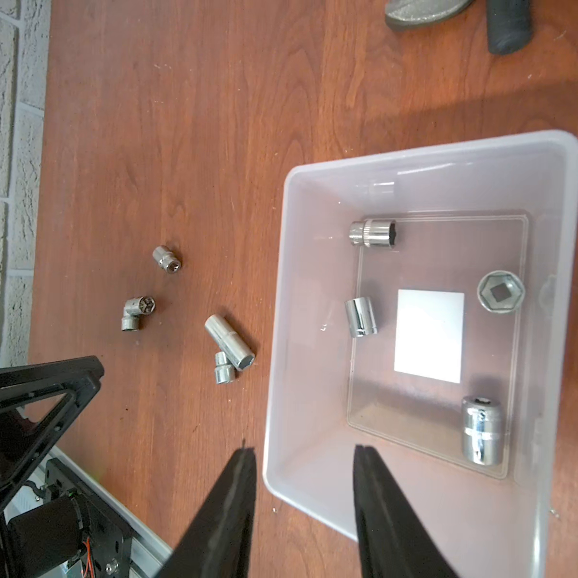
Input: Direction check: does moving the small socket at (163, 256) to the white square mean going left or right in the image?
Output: right
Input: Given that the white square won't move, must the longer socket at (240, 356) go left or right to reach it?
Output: right
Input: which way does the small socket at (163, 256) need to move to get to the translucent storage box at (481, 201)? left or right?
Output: right
